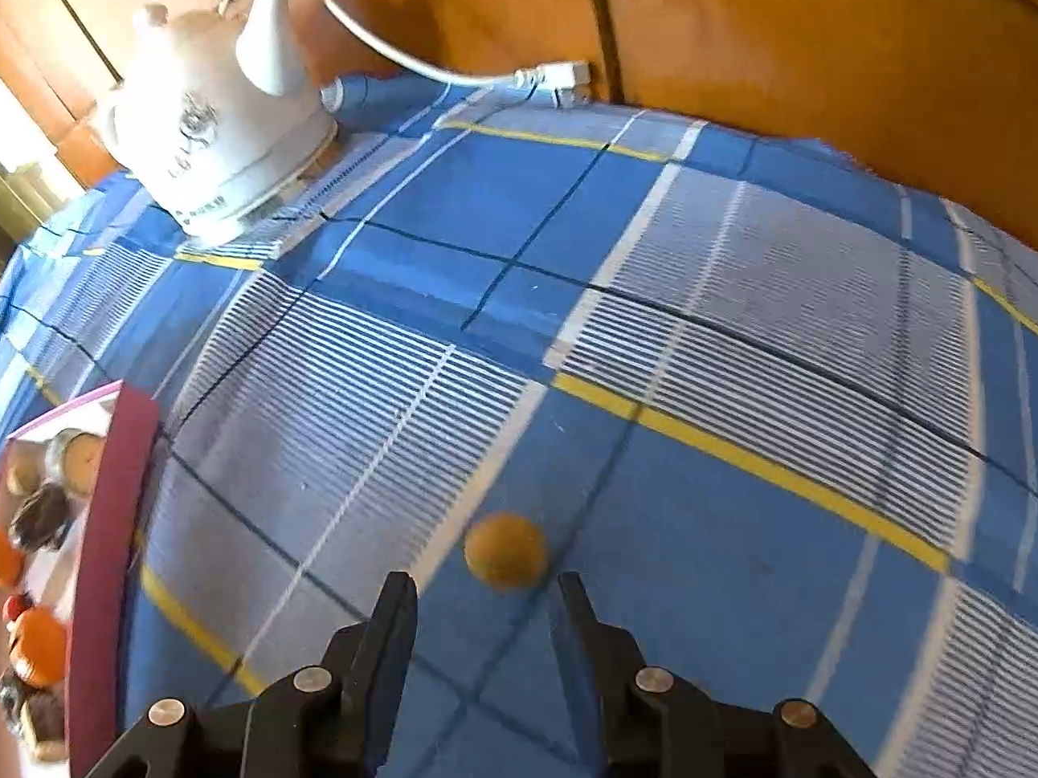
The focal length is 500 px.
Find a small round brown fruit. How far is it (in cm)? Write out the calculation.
Pixel: (505, 550)
Opposite edges: (464, 558), (548, 546)
Size in pixels = √((548 − 464)² + (558 − 546)²) = 85 px
Actual size ≈ 2.5 cm
Distance from the camera = focal length × actual size ÷ size in pixels = 500 × 2.5 ÷ 85 = 14.7 cm
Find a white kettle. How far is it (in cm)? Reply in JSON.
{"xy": [216, 127], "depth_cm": 22.7}
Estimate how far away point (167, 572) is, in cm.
16.5
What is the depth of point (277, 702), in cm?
6.7
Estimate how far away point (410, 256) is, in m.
0.226
